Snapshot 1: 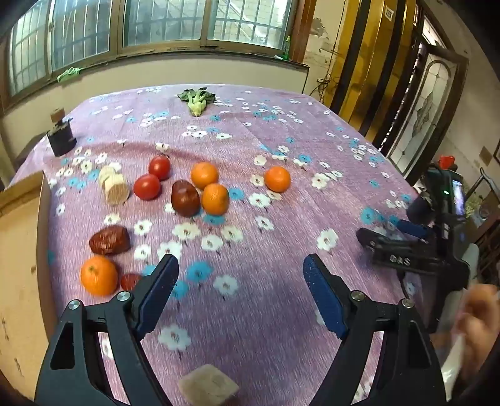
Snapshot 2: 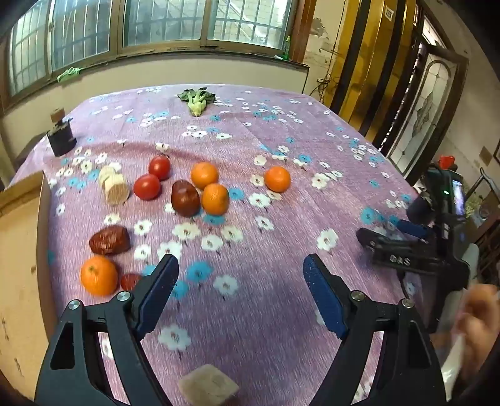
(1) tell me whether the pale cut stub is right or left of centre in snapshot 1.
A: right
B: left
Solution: B
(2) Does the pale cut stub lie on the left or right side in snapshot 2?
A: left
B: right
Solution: A
